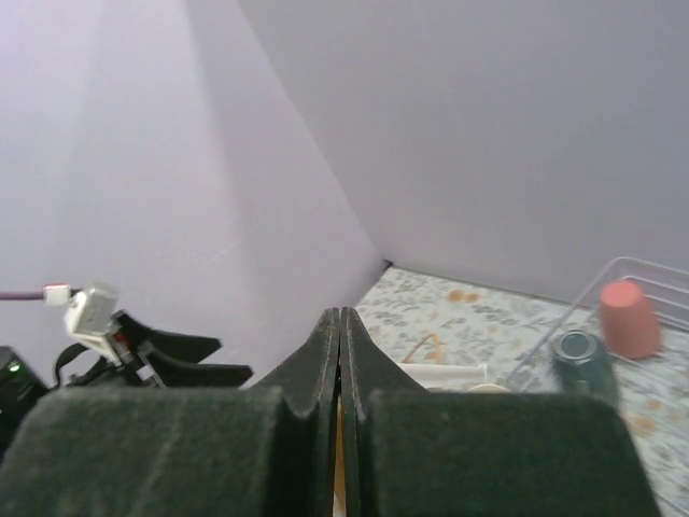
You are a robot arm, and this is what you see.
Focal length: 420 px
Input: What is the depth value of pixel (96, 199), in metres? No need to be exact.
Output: I'd say 0.72 metres.
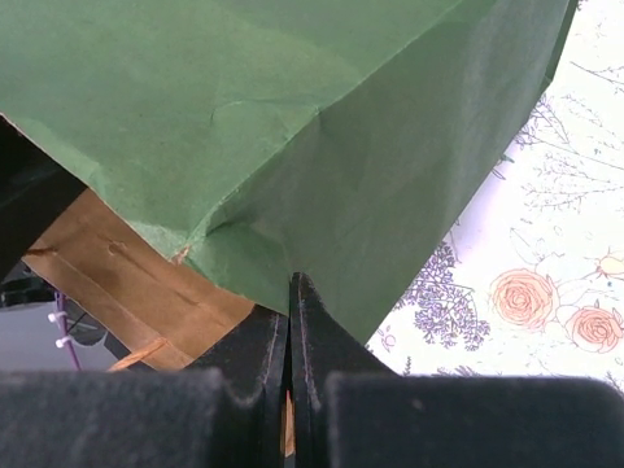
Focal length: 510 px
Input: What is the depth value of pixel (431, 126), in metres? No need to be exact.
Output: I'd say 0.17 metres.
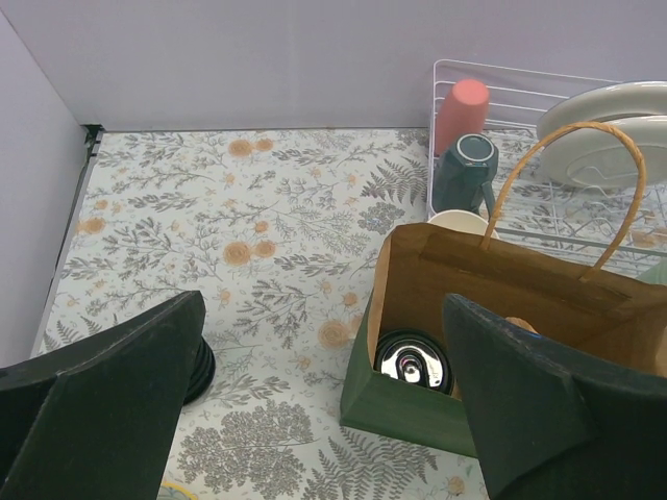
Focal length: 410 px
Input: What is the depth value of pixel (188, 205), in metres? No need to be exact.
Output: I'd say 0.63 metres.
